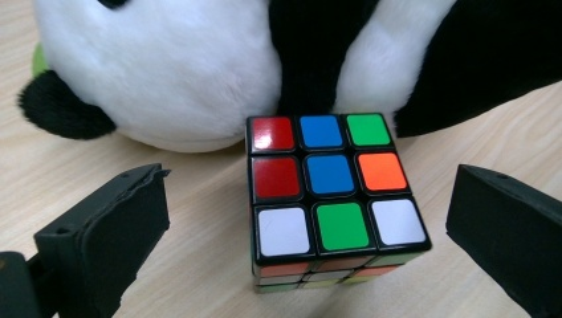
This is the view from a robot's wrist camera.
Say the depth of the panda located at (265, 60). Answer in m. 0.114 meters from the camera.
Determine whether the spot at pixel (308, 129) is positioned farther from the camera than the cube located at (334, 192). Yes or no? Yes.
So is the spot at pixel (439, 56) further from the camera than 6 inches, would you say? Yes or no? No.
